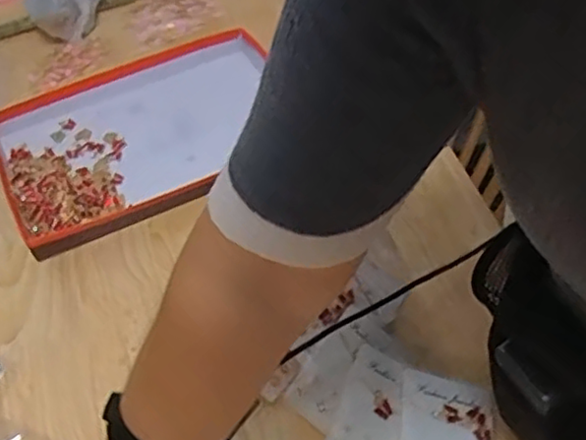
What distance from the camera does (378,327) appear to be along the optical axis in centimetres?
58.1

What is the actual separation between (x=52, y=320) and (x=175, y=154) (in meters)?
0.230

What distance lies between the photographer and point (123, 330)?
607 mm

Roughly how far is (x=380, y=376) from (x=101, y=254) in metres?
0.317

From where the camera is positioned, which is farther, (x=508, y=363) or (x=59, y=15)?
(x=59, y=15)

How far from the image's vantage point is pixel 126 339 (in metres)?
0.603

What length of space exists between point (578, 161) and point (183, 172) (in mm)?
539

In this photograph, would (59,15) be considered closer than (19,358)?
No

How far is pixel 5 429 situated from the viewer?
0.548 meters

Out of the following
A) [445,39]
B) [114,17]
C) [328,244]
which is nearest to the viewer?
[445,39]

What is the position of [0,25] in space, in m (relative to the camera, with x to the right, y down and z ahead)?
(-0.395, -0.263, 0.892)

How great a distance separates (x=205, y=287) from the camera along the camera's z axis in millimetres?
353

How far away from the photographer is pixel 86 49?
0.885 metres

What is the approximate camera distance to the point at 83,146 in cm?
76.5

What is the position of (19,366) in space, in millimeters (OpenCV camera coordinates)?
(-251, 134, 594)

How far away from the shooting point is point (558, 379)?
0.409 metres

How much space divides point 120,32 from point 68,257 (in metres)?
0.370

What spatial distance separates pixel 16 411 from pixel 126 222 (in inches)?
8.64

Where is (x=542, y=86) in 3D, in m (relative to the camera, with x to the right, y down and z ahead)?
(0.097, -0.052, 0.253)

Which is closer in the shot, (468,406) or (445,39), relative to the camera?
(445,39)

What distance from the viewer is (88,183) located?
0.721 meters

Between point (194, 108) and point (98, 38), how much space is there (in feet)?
0.647

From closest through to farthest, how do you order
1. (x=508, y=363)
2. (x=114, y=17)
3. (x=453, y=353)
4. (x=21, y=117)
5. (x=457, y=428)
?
1. (x=508, y=363)
2. (x=457, y=428)
3. (x=453, y=353)
4. (x=21, y=117)
5. (x=114, y=17)
